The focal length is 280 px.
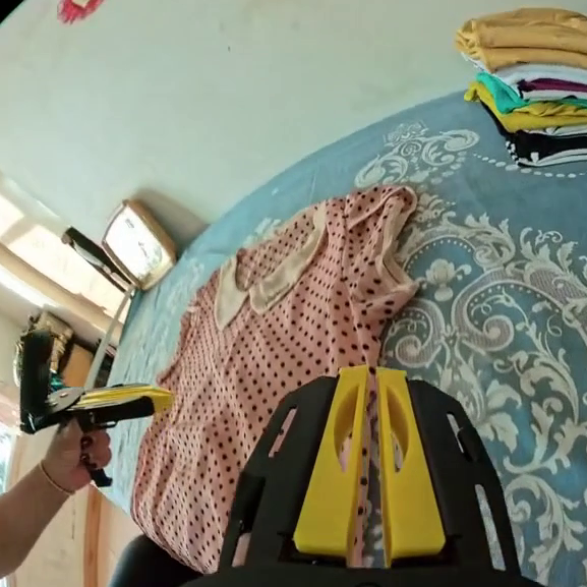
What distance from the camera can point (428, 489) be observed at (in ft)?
0.17

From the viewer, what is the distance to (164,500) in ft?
1.26

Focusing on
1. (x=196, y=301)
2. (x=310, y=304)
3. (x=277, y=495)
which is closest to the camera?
(x=277, y=495)

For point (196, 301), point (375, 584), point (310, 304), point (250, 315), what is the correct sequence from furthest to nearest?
point (196, 301) → point (250, 315) → point (310, 304) → point (375, 584)

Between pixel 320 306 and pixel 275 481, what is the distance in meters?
0.33

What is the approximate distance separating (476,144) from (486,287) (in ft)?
1.12

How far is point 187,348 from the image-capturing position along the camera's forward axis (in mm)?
664

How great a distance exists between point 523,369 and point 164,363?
815mm

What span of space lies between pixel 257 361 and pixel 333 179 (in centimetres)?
47.6

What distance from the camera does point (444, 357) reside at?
0.23 m

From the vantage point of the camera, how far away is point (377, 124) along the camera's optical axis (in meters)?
0.76

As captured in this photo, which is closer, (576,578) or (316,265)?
(576,578)

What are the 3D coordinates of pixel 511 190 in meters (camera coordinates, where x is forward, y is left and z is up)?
(0.303, -0.269, 0.158)

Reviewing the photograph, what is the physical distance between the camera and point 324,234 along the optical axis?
502mm

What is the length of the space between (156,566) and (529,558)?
585 mm

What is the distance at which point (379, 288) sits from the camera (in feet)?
1.08

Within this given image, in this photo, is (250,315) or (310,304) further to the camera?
(250,315)

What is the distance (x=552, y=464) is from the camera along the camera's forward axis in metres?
0.11

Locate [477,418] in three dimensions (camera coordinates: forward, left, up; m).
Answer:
(0.175, -0.143, -0.093)

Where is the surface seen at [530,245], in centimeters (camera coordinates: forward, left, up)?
(23.8, -24.2, 6.9)

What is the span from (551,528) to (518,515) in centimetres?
2.7

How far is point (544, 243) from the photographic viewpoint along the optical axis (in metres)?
0.23
